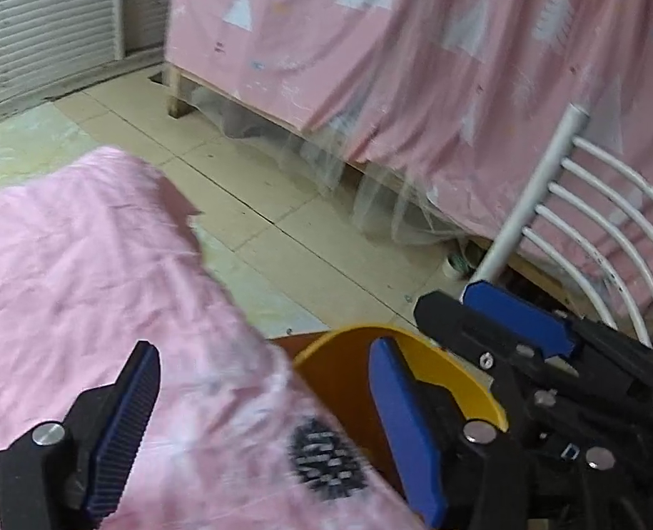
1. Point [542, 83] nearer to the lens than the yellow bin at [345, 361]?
no
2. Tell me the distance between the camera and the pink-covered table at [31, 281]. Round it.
approx. 9 inches
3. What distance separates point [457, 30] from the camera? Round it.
approx. 43 inches
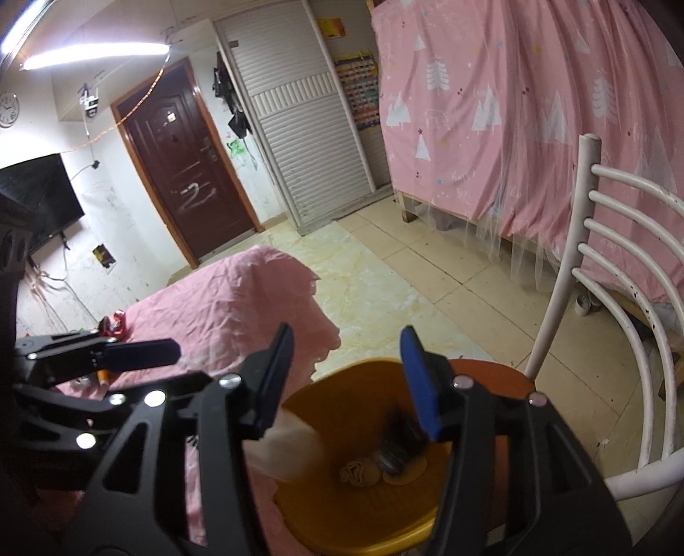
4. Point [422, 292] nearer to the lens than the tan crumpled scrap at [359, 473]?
no
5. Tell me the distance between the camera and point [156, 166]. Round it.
approx. 76 inches
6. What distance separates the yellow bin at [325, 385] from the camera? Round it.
approx. 12 inches
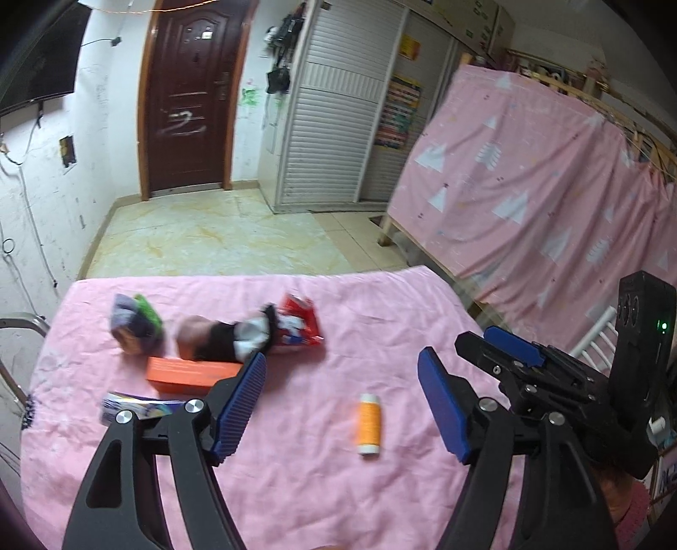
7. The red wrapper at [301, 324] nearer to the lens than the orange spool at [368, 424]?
no
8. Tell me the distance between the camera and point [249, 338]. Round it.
approx. 8 inches
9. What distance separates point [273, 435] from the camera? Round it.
approx. 7 inches
